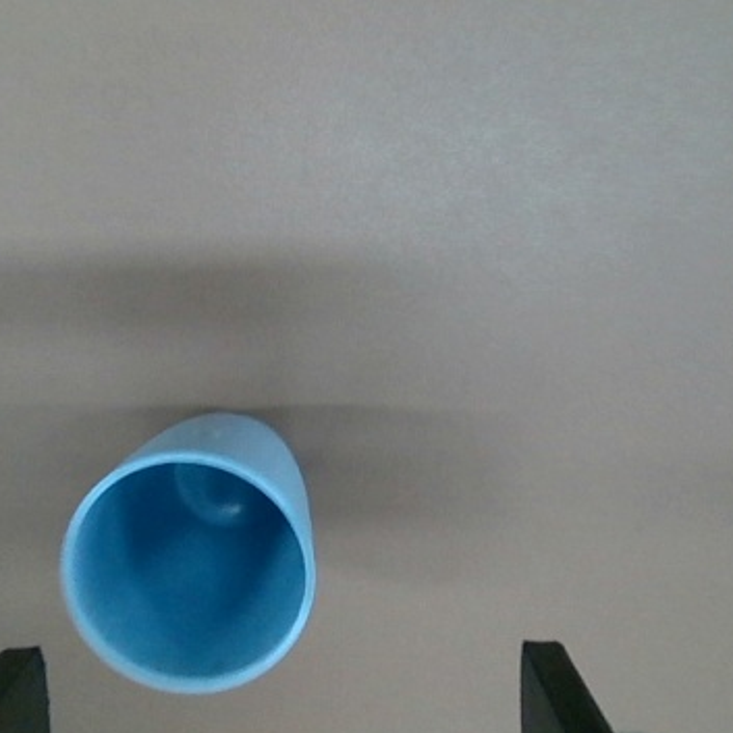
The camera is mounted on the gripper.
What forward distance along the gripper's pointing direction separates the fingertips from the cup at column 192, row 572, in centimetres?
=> 14.8 cm.
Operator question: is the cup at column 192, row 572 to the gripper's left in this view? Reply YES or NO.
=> YES.
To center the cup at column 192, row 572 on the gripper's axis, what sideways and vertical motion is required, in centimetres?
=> Left: 4.5 cm; down: 3.8 cm.
